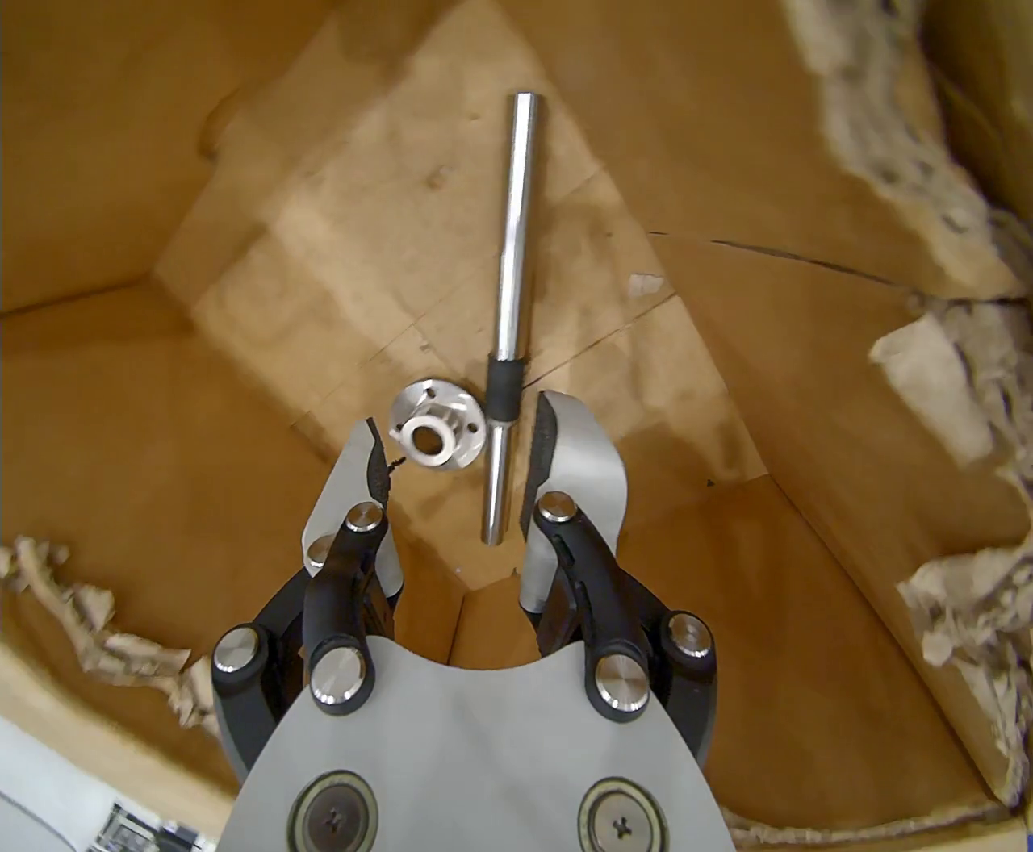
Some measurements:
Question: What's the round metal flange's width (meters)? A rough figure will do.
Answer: 0.06

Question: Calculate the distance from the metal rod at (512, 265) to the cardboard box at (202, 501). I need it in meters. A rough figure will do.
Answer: 0.18

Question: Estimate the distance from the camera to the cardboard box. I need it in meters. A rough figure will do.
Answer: 0.18

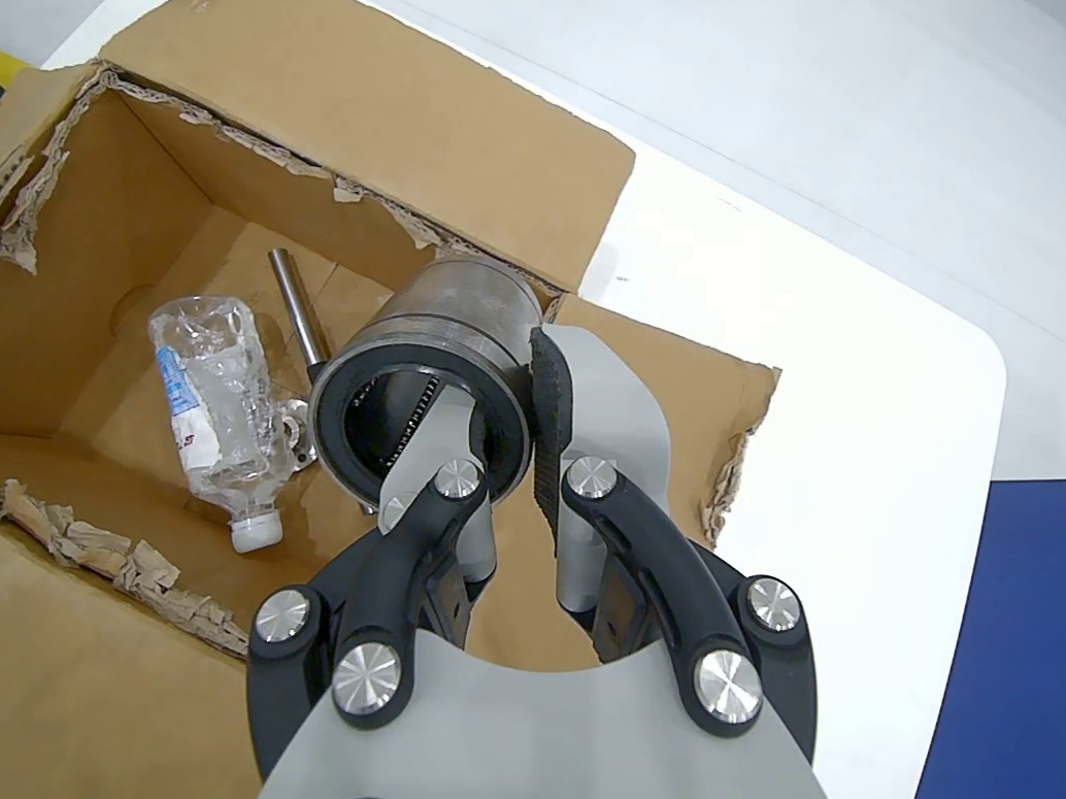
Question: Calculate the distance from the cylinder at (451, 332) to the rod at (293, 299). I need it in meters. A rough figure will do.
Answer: 0.33

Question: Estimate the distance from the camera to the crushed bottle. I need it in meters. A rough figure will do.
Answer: 0.33

